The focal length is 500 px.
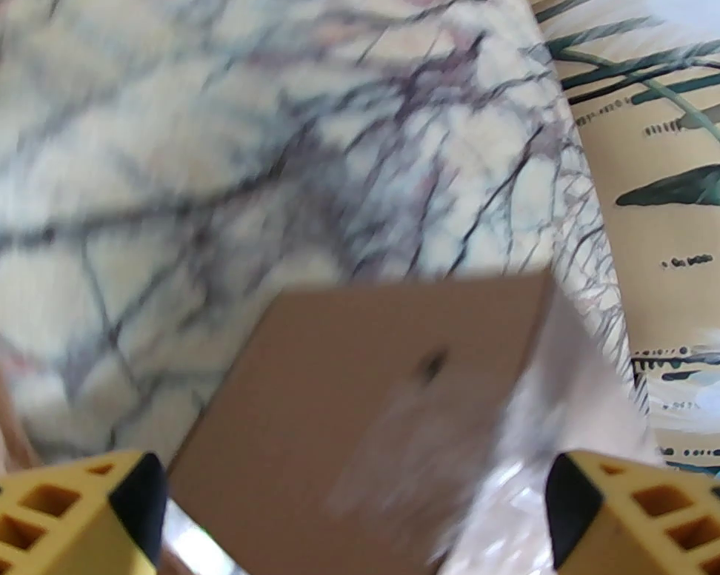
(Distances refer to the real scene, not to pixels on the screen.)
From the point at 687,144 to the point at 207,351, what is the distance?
23.98 inches

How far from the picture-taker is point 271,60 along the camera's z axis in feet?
0.910

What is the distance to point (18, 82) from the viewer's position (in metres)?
0.179

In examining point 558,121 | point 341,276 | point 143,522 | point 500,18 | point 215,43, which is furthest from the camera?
point 558,121

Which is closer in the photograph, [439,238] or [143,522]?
[143,522]

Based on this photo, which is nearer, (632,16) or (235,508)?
(235,508)

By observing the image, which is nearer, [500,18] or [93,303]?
[93,303]

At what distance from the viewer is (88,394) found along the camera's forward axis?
202mm

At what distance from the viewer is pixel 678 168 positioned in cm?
53.5

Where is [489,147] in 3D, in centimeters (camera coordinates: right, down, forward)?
(11.6, -12.4, 42.2)

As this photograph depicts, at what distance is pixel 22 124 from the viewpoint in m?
0.182

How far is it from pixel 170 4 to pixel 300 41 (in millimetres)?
92

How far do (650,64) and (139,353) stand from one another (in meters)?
0.636

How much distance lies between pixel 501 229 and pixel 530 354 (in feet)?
1.007

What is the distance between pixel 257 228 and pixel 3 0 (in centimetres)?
19.8

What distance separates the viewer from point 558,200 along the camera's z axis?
19.80 inches

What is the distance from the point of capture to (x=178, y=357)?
234 mm

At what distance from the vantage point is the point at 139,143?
224mm

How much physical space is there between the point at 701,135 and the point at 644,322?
0.300 meters

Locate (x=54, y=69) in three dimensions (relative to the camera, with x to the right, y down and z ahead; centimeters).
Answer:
(-15.3, -10.4, 19.1)

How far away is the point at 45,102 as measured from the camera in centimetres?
19.0

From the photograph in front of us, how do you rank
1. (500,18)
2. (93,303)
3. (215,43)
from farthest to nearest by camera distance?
1. (500,18)
2. (215,43)
3. (93,303)

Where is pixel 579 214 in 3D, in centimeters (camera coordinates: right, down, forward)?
(26.1, -8.2, 54.1)
